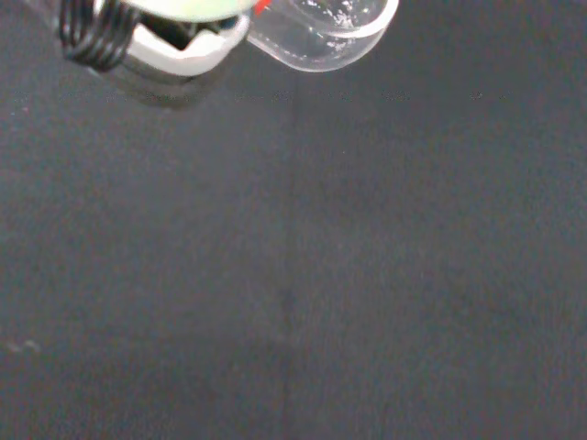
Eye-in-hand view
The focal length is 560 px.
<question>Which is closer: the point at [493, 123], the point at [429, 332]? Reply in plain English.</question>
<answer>For the point at [493, 123] versus the point at [429, 332], closer to the camera is the point at [429, 332].</answer>
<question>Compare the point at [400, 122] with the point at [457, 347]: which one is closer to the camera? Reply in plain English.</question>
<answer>Of the point at [457, 347] and the point at [400, 122], the one nearer the lens is the point at [457, 347].</answer>
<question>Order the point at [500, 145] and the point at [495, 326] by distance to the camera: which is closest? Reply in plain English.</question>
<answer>In the depth comparison of the point at [500, 145] and the point at [495, 326], the closer one is the point at [495, 326].</answer>
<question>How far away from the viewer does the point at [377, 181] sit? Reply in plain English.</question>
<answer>The point at [377, 181] sits 303 mm from the camera.</answer>
